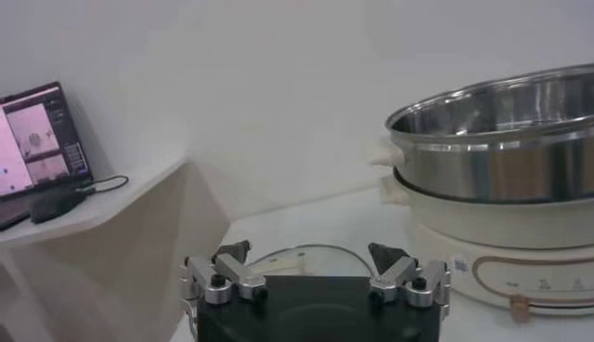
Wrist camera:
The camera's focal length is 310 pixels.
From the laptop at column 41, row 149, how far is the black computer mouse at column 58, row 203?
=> 13.6 inches.
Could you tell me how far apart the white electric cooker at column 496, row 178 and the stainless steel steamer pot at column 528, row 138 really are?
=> 1.8 inches.
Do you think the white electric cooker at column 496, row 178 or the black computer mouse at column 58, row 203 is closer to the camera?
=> The white electric cooker.
